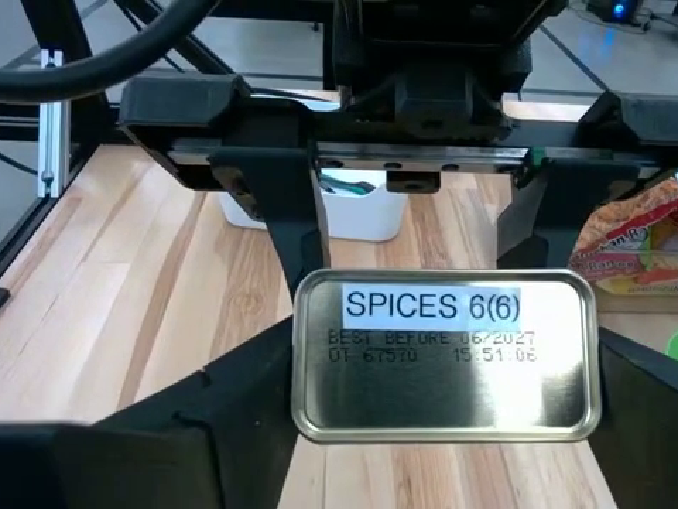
Question: If this photo were flipped left to right, which half would the part of the metal tin at (445, 355) appear in, left or right?
Answer: left

Question: Which way, right or left, is the wrong direction to pan the camera to centre the metal tin at (445, 355)?
Answer: left

